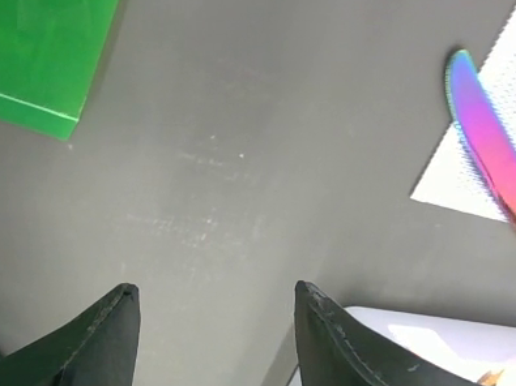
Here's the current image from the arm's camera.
How far is the iridescent knife near (494, 155) in front of your fingers, counting only the direction they point? Tell me briefly.
Close to 9.3 centimetres.
Say whether the arm needs to shift left or right to align with the iridescent knife near (494, 155). Answer in a sentence.
That's right.
